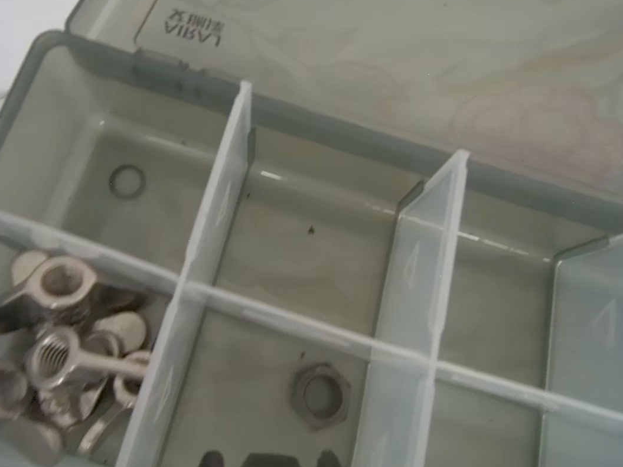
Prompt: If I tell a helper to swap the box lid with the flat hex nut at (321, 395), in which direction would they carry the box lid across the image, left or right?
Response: left

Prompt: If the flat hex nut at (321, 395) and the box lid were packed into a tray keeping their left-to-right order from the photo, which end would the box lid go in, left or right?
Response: right

